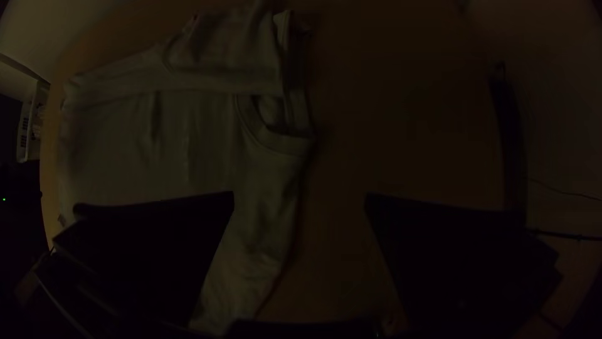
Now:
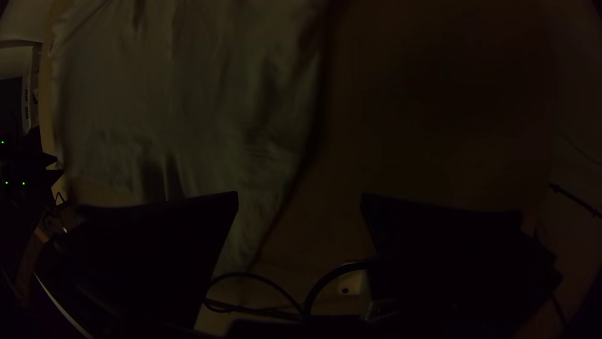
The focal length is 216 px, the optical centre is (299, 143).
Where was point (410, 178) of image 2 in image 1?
[361, 273]
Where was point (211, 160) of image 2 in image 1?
[220, 259]
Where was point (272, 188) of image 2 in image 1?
[264, 280]
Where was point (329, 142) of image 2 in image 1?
[303, 253]
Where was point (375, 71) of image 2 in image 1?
[335, 207]
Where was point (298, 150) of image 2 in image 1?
[282, 258]
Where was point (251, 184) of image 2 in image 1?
[250, 277]
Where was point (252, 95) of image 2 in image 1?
[251, 221]
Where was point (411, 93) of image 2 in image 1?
[360, 219]
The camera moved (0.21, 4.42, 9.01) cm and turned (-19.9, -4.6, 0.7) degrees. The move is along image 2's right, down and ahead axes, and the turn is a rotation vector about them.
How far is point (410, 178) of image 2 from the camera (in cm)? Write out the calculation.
Match in image 1: (361, 273)
Lens distortion: too large to triangulate
Depth by eye ≈ 16.6 cm
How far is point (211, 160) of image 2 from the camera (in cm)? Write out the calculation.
Match in image 1: (220, 259)
Lens distortion: too large to triangulate
Depth by eye ≈ 18.6 cm
